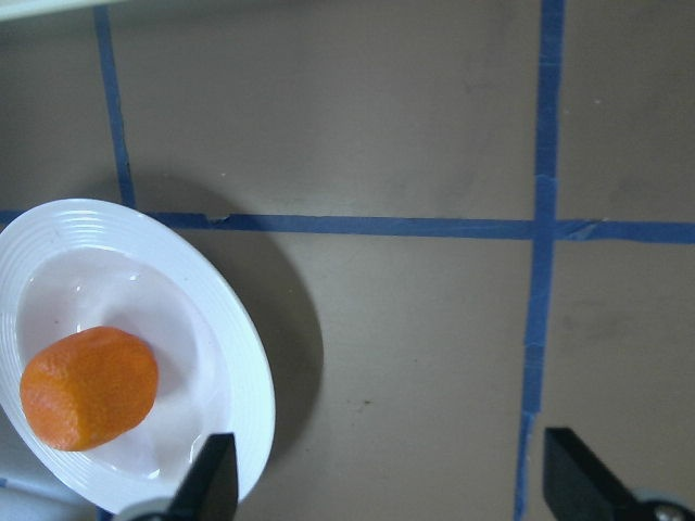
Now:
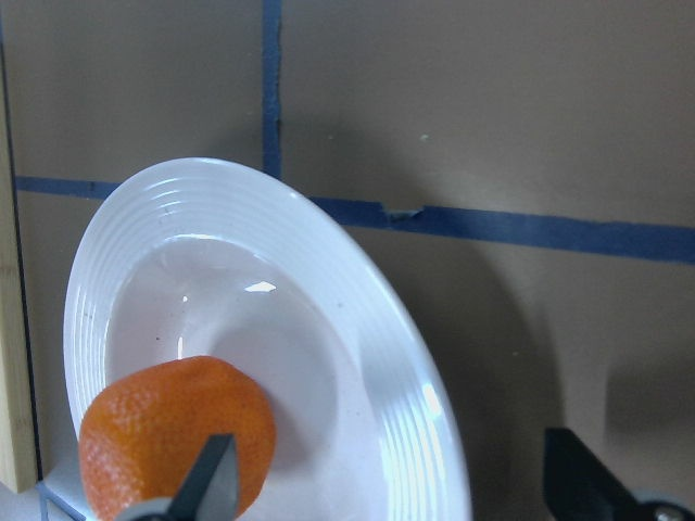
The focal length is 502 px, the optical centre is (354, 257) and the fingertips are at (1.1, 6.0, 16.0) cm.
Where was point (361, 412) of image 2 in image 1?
[212, 341]
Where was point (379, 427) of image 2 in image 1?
[223, 347]
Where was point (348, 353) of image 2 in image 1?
[197, 307]
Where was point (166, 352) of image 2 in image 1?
[66, 330]
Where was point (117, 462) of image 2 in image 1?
[56, 398]
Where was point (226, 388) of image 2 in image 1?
[119, 342]
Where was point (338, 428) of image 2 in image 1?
[199, 354]
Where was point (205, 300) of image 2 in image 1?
[91, 289]
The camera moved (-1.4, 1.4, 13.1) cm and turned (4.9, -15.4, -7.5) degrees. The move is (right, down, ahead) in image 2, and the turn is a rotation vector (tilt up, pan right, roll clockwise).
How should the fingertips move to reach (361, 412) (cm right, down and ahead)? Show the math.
Match in image 1: (212, 341)
Lens distortion: small
Without the rotation = (212, 341) rotated by (-4.9, 15.4, 7.5) degrees = (337, 371)
Parallax in y = 371 - 412 = -41 px
Pixels from centre = 371 - 257 = 114 px
Depth = (focal length * move down - pixels from centre * move ahead) / parallax = (502 * 1.4 - 114 * 13.1) / (-41) = (702.8 - 1493.4) / (-41) = -790.6 / (-41) = 19.3 cm
Right of the camera = (x - centre x) * depth / focal length = (361 - 354) * 19.3 / 502 = 0.3 cm
Down from the camera = (y - centre y) * depth / focal length = (412 - 257) * 19.3 / 502 = 6.0 cm
From the fingertips = (right, down, depth) - fingertips = (0.3, 6.0, 19.3) - (1.1, 6.0, 16.0) = (-0.8, 0.0, 3.3) cm
Is that point where the fingertips would close? no
